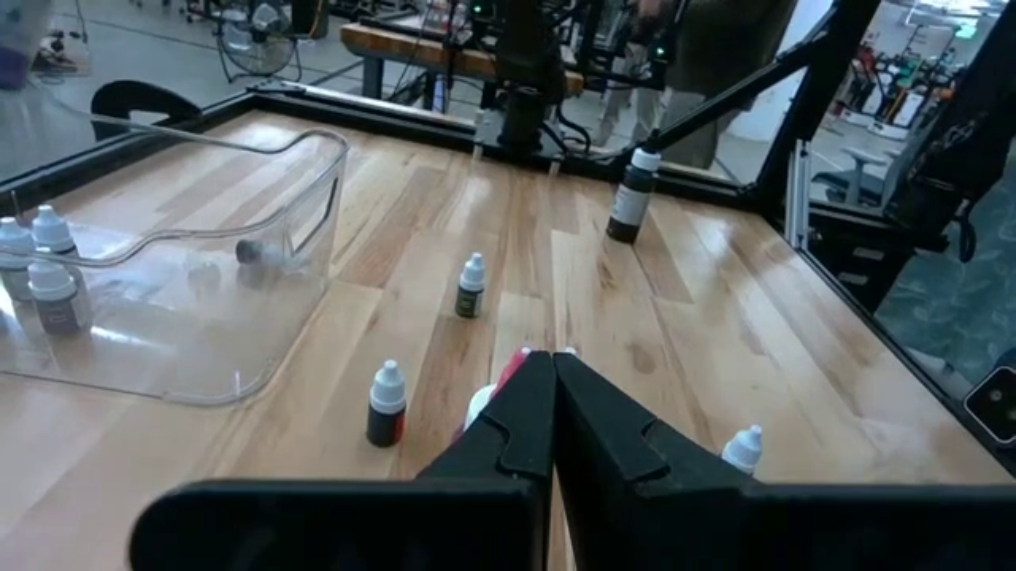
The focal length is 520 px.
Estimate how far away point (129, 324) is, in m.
0.293
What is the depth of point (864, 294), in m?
0.747
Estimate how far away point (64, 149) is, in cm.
44.4
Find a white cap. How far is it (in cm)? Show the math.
Pixel: (389, 383)
Endpoints: (388, 360), (388, 413)
Apparent size = 413 − 360 = 53 px
True size ≈ 2.6 cm
Distance = focal length × true size ÷ apparent size = 520 × 2.6 ÷ 53 = 25.5 cm
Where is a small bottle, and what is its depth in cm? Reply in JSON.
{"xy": [386, 414], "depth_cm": 25.3}
